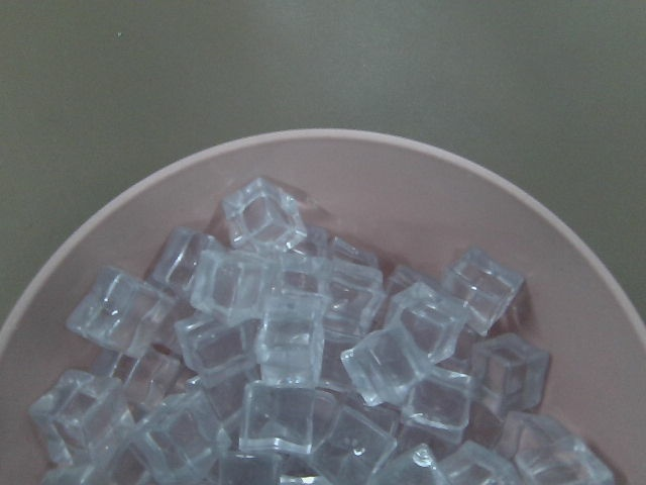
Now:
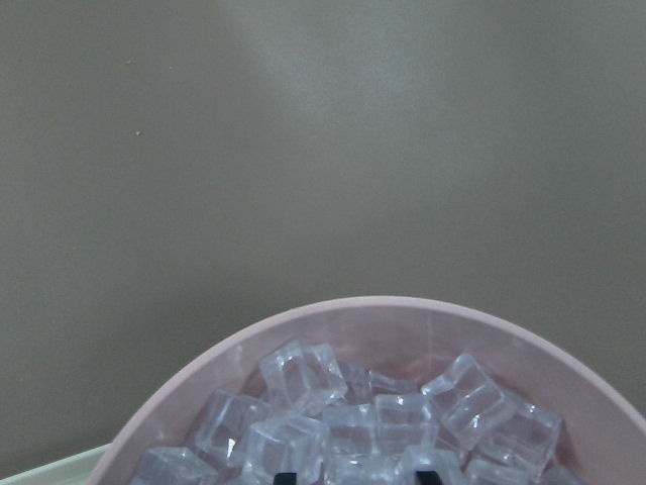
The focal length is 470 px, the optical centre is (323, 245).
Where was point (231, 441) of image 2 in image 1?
[191, 278]
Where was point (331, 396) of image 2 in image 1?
[290, 235]
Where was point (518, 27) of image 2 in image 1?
out of view
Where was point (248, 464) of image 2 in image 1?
[205, 292]
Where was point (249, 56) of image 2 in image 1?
out of view
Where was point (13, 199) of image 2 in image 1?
out of view
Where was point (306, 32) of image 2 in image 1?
out of view
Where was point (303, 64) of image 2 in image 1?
out of view
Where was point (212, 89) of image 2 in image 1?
out of view
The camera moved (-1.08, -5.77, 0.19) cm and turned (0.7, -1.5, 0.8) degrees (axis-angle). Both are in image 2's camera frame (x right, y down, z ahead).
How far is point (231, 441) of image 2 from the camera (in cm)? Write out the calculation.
Same point in image 1: (191, 278)
Lens distortion: small
Without the rotation = (191, 278) rotated by (-0.7, 1.5, -0.8) degrees = (205, 285)
Shift in y = 285 - 441 = -156 px
Pixels from centre = 285 - 245 = 40 px
Depth = (focal length * move down - pixels from centre * move ahead) / shift = (470 * (-5.77) - 40 * 0.19) / (-156) = (-2711.9 - 7.6) / (-156) = -2719.5 / (-156) = 17.4 cm
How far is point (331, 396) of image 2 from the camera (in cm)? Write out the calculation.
Same point in image 1: (290, 235)
Lens distortion: small
Without the rotation = (290, 235) rotated by (-0.7, 1.5, -0.8) degrees = (302, 241)
Shift in y = 241 - 396 = -155 px
Pixels from centre = 241 - 245 = -4 px
Depth = (focal length * move down - pixels from centre * move ahead) / shift = (470 * (-5.77) - (-4) * 0.19) / (-155) = (-2711.9 - (-0.76)) / (-155) = -2711.14 / (-155) = 17.5 cm
